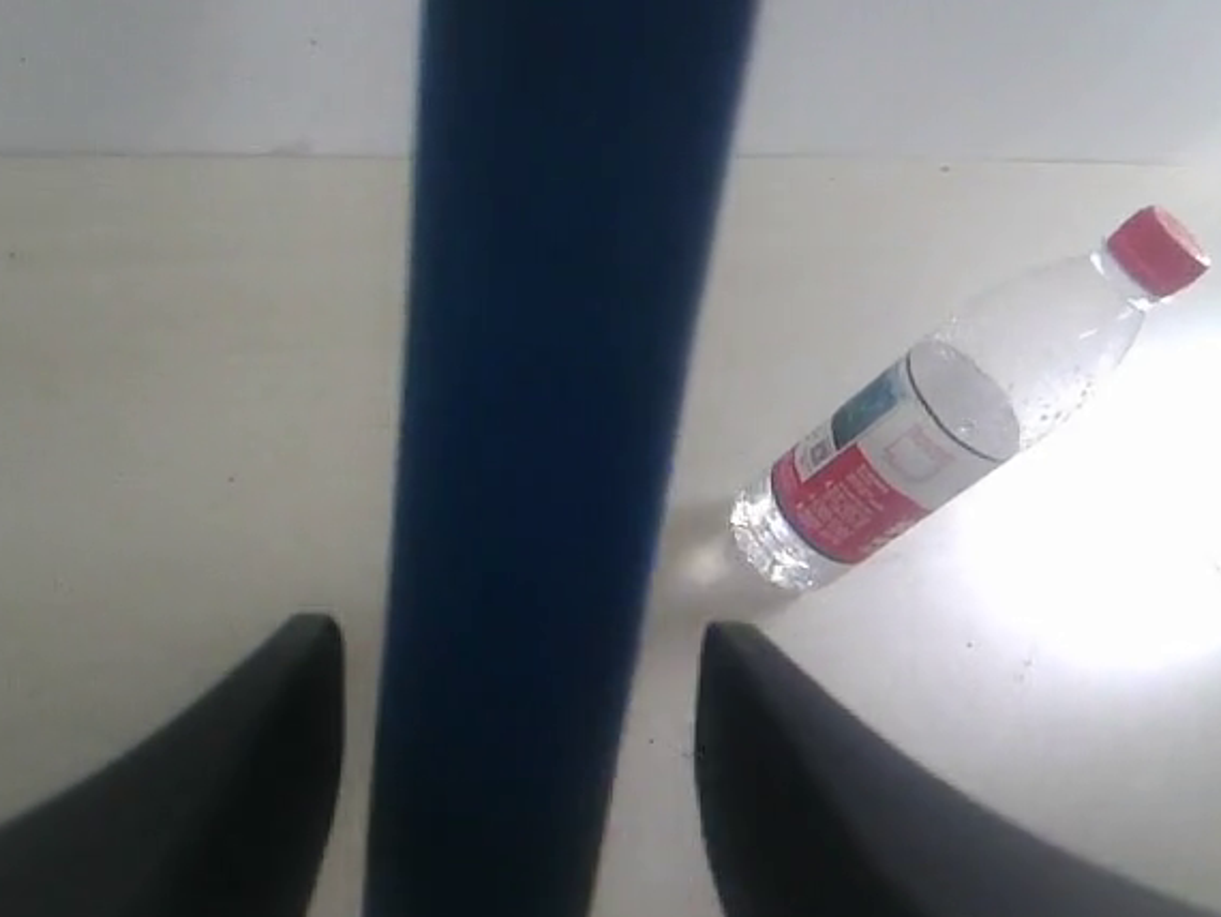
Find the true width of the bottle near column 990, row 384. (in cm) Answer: 5.9 centimetres.
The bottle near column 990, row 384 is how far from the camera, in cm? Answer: 41.6 centimetres.
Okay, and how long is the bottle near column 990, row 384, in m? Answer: 0.225 metres.
